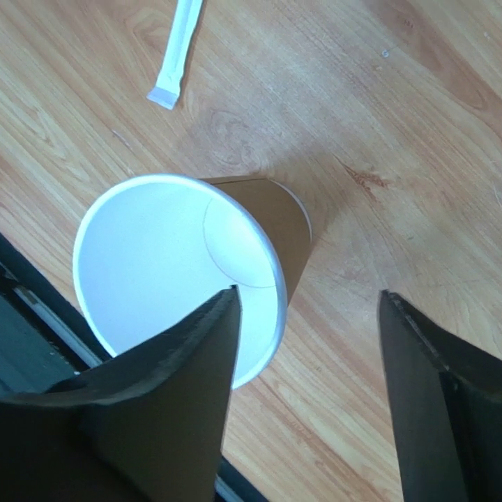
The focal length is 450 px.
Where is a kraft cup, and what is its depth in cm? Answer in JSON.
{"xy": [224, 238], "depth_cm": 25.6}
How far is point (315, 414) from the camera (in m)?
0.279
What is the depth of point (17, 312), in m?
0.318
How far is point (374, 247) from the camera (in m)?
0.239
